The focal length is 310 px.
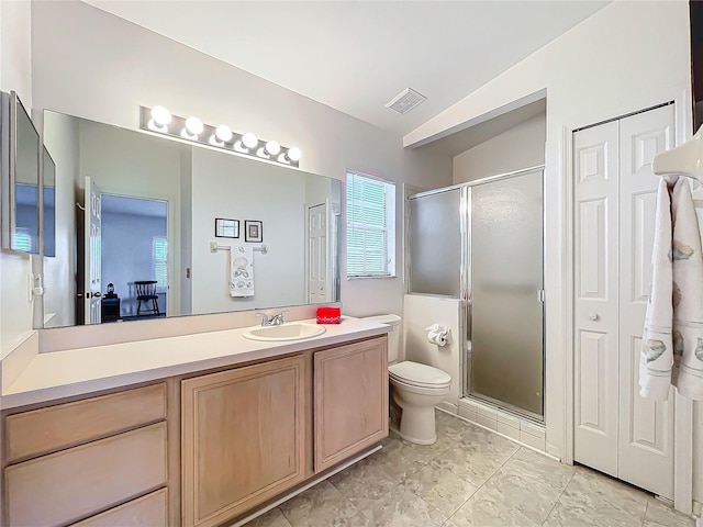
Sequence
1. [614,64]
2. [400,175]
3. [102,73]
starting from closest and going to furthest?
[102,73]
[614,64]
[400,175]

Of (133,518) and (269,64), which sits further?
(269,64)

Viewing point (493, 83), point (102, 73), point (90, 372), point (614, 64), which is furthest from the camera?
point (493, 83)

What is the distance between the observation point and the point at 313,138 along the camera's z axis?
7.47ft

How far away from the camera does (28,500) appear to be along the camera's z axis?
94 centimetres

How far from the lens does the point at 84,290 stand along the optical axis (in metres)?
1.45

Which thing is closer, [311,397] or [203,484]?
[203,484]

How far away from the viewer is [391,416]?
2.48m

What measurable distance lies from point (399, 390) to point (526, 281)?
47.2 inches

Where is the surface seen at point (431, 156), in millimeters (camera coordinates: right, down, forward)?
(837, -1126, 3230)

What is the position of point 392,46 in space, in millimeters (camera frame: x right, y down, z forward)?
(249, -1312, 1858)

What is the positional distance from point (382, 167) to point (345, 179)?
0.47 metres

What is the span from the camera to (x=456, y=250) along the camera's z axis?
264 cm

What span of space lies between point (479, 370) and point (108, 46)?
10.2ft

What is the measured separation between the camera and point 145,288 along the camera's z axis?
1.59m

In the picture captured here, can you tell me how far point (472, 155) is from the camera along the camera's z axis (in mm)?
3389

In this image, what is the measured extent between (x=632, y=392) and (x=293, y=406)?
183cm

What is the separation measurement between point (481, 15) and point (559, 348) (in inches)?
79.9

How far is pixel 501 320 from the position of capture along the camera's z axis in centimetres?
234

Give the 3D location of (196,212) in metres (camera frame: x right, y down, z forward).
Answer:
(-0.89, -0.29, 1.77)

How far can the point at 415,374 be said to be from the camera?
2215 mm

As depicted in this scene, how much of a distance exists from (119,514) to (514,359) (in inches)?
92.8

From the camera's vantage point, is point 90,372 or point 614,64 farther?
point 614,64
